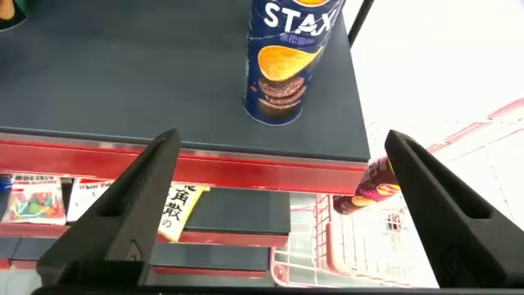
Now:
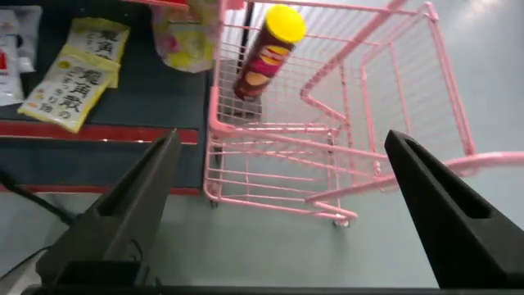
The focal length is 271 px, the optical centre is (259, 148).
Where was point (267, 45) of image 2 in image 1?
[387, 183]
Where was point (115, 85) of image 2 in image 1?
[208, 189]
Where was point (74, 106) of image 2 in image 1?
[175, 215]
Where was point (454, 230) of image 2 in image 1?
on the gripper
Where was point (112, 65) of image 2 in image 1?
hidden
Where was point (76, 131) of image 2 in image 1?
[176, 240]
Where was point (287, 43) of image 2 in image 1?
hidden
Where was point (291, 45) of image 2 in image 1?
hidden
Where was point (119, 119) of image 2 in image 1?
[213, 224]
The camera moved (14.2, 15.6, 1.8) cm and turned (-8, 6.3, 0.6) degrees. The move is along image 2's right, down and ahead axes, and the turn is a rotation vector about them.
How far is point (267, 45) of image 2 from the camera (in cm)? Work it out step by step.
Match in image 1: (387, 183)
Lens distortion: small
Corrected for the turn = (387, 183) rotated by (8, -6.3, -0.6) degrees = (352, 143)
Disparity in y = 143 - 45 = 98 px
Pixels from centre = 143 - 148 = -5 px
Depth = (focal length × move down - pixels from centre × move ahead) / disparity = (271 × 15.6 - (-5) × 1.8) / 98 = (4227.6 - (-9)) / 98 = 4236.6 / 98 = 43.2 cm
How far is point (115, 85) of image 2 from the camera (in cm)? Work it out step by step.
Match in image 1: (208, 189)
Lens distortion: small
Corrected for the turn = (208, 189) rotated by (8, -6.3, -0.6) degrees = (177, 152)
Disparity in y = 152 - 85 = 67 px
Pixels from centre = 152 - 148 = 4 px
Depth = (focal length × move down - pixels from centre × move ahead) / disparity = (271 × 15.6 - 4 × 1.8) / 67 = (4227.6 - 7.2) / 67 = 4220.4 / 67 = 63.0 cm
